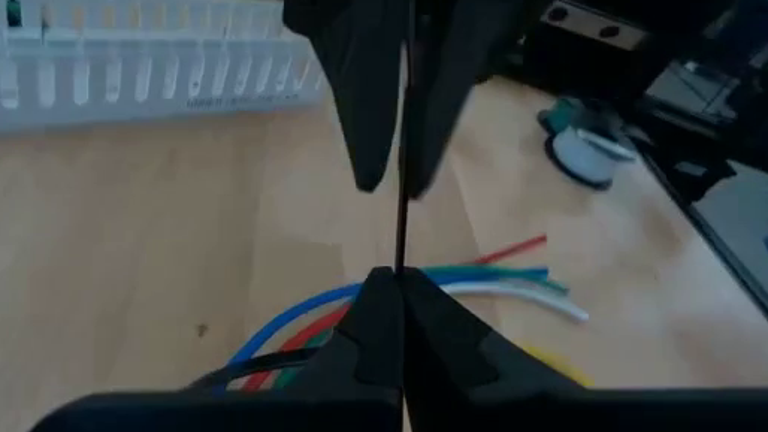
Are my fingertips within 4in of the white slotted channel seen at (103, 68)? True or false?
False.

